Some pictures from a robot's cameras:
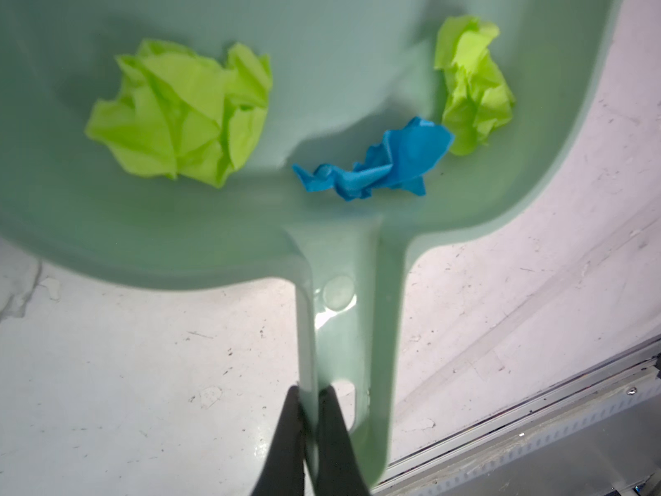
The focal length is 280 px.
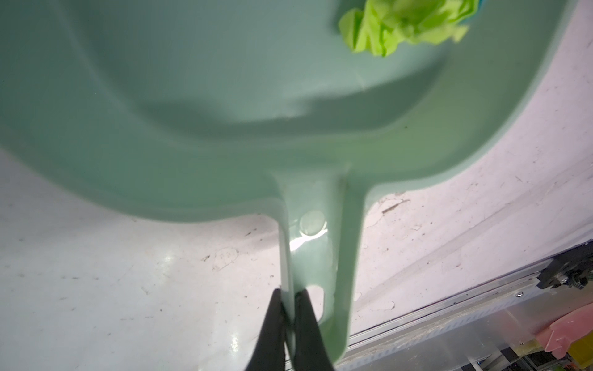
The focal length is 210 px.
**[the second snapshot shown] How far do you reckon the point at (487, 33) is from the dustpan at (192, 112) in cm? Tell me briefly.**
10.4 cm

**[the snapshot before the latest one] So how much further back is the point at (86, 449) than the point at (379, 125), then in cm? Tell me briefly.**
It's 6.0 cm farther away.

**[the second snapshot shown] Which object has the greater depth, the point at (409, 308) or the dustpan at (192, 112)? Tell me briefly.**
The farther one is the point at (409, 308).

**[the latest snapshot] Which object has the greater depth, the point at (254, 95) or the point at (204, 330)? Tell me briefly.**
The point at (204, 330) is more distant.

